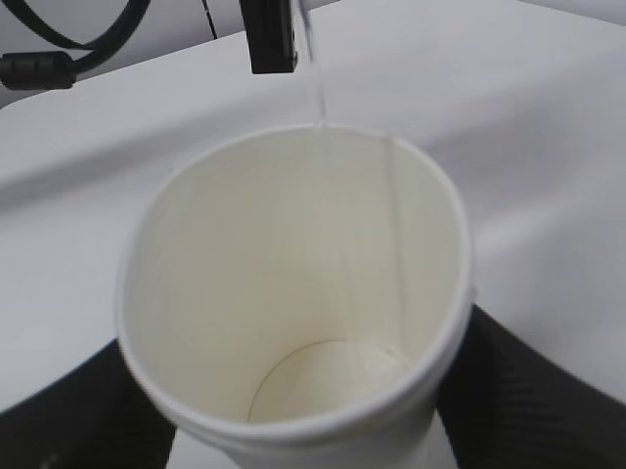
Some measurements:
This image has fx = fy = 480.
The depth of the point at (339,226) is 0.136m.
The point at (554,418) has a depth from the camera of 0.067m.
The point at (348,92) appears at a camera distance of 0.455m.
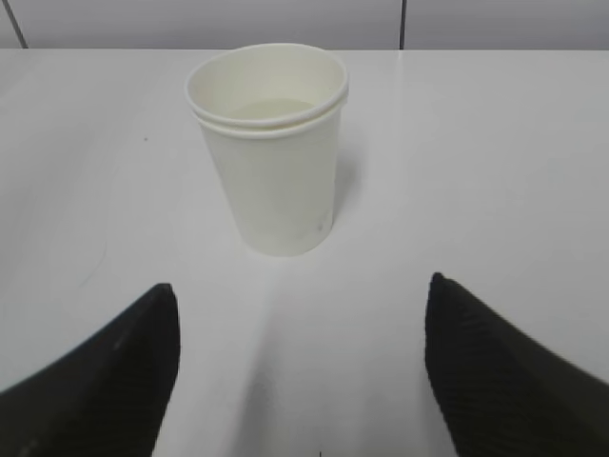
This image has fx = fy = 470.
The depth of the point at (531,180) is 0.274m.
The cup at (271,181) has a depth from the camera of 0.204m.
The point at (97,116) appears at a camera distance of 0.374m.
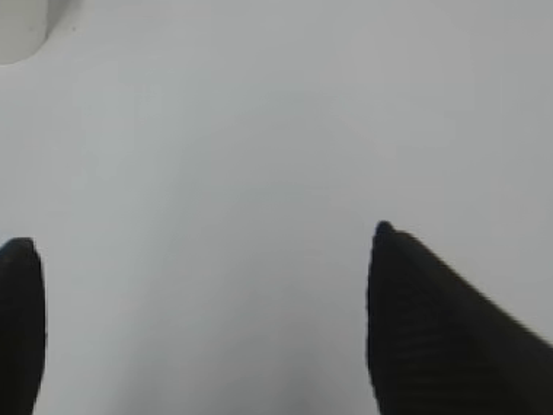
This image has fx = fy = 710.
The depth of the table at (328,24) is 0.446m.
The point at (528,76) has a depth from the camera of 0.451m.
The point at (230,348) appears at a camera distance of 0.332m.
